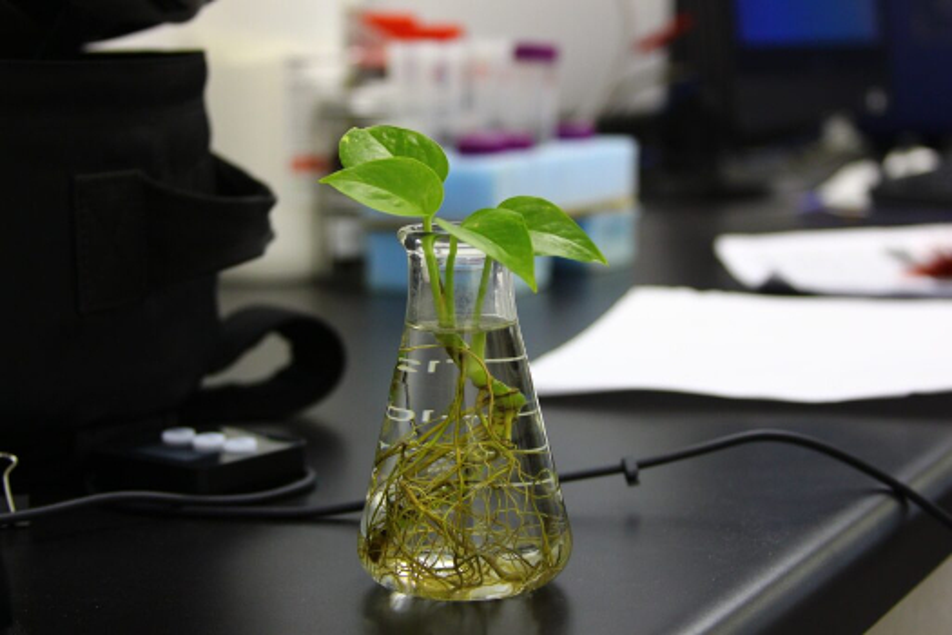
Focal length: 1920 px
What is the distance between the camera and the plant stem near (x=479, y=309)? 24 inches
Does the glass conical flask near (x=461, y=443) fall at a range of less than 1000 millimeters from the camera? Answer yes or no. yes
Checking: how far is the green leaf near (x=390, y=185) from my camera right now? 23 inches
